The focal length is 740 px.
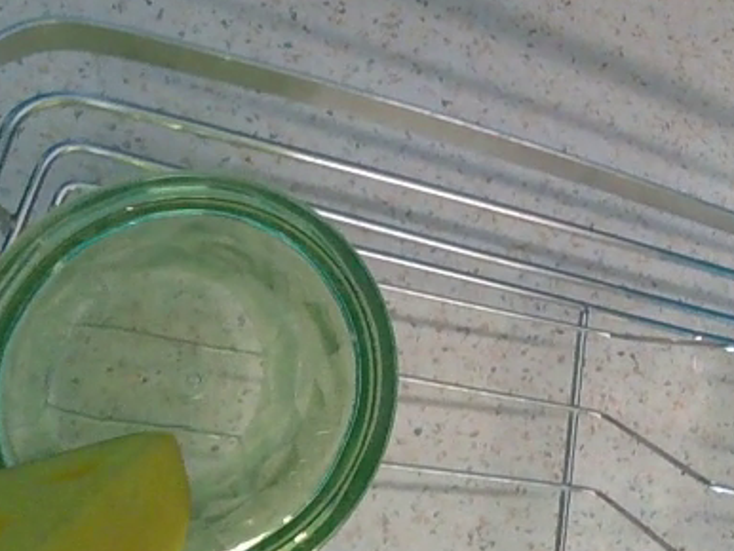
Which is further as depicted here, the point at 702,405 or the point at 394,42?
the point at 702,405

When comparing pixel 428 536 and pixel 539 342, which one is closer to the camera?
pixel 428 536

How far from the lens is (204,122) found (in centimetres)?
27.9

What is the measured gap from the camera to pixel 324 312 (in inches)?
4.47

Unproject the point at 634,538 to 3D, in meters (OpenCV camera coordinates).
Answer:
(0.115, 0.113, 0.317)

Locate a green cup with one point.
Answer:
(173, 369)

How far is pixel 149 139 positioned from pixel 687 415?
26.0cm

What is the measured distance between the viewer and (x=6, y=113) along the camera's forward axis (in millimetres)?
258

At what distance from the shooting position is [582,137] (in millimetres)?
334

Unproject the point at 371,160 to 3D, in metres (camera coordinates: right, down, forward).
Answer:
(0.002, -0.047, 0.299)

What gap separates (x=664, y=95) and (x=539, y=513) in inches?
8.27

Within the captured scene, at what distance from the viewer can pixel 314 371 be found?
0.114m

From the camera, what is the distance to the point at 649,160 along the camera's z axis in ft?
1.134

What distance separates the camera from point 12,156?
258mm

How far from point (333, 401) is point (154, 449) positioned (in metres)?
0.028

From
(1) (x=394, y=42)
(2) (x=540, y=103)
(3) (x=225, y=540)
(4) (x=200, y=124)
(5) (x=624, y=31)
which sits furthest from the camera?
(5) (x=624, y=31)

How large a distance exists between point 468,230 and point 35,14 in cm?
18.0

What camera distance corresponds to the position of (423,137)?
0.309 m
